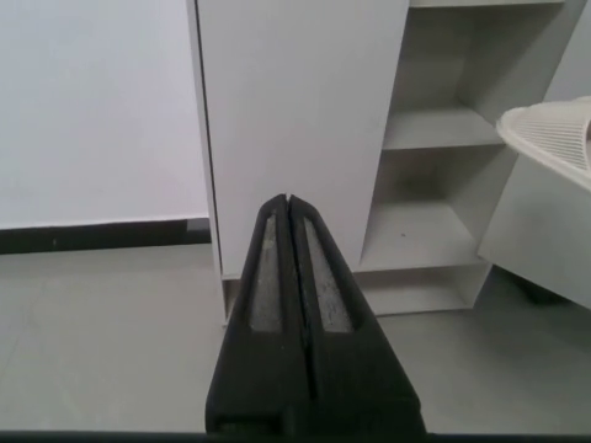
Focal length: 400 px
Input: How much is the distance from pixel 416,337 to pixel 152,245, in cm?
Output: 65.7 cm
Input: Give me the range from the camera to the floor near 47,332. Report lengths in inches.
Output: 31.2 in
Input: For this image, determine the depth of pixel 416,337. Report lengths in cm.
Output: 86.9 cm
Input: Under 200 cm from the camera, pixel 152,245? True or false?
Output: true
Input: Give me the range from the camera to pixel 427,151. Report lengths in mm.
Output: 960 mm
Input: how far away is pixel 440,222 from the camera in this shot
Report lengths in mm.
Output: 878 mm
